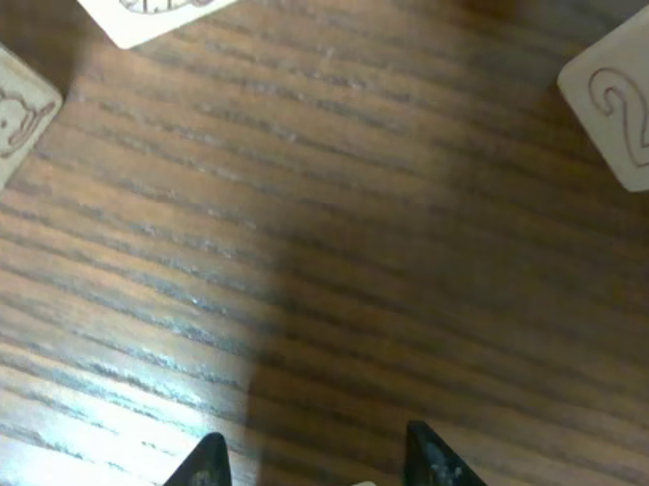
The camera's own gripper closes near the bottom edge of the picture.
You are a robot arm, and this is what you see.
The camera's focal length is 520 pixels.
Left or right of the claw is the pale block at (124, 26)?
It's left for the pale block at (124, 26).
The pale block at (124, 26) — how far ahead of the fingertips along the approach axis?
Still 0.036 m.
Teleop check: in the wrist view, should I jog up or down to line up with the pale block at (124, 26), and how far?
The pale block at (124, 26) is 0.075 m up.
